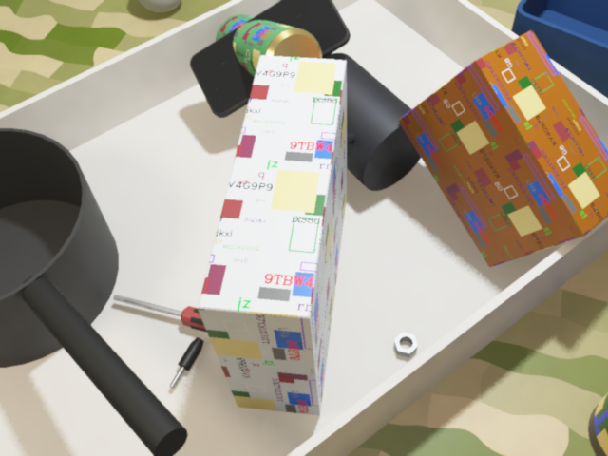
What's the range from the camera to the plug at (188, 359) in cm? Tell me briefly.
Depth: 51.5 centimeters.
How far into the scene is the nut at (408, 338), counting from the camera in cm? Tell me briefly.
Approximately 52.0 centimeters.
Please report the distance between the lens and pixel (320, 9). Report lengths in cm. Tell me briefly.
Maybe 59.5 centimeters.
